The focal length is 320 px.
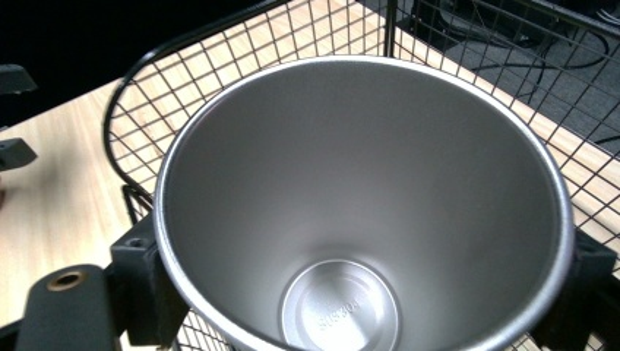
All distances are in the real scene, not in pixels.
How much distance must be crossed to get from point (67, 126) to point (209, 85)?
0.18 m

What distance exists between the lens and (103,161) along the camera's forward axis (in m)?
0.34

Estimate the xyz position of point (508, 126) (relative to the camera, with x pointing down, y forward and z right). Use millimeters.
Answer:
(-11, 70, 44)

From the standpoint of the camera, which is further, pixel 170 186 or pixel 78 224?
pixel 78 224

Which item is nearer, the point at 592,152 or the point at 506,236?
the point at 506,236

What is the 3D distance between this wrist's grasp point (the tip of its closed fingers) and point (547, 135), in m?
0.28

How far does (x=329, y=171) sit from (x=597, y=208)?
0.850ft

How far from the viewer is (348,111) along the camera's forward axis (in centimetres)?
9.8

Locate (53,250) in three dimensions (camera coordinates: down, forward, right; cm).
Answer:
(6.9, 28.9, -23.4)

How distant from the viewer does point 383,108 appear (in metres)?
0.10

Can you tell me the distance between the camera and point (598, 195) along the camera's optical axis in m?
0.26

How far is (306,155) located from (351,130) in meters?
0.02

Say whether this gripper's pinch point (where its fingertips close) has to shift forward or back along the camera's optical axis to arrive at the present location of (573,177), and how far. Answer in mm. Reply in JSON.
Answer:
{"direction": "forward", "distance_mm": 153}

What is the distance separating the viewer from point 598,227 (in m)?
0.24

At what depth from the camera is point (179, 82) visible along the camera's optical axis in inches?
16.16

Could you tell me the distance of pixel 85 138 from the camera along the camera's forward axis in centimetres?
37.0

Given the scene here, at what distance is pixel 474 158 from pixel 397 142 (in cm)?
2.4

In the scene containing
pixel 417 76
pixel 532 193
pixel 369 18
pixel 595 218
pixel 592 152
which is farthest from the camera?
pixel 369 18

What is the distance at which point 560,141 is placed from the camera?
0.29m

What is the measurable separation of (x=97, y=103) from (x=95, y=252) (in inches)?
8.65

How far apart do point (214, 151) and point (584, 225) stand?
0.948 feet

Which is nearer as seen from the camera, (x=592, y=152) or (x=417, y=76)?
(x=417, y=76)

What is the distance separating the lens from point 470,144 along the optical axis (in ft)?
0.27

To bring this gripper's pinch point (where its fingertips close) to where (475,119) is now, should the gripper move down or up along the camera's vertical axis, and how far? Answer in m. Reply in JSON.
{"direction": "up", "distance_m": 0.020}

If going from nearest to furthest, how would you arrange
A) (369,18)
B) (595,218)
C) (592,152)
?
(595,218) → (592,152) → (369,18)

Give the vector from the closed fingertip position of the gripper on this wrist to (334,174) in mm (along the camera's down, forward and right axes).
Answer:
(-7, 3, 0)

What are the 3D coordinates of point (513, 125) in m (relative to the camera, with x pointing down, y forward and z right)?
(-0.011, 0.069, 0.045)
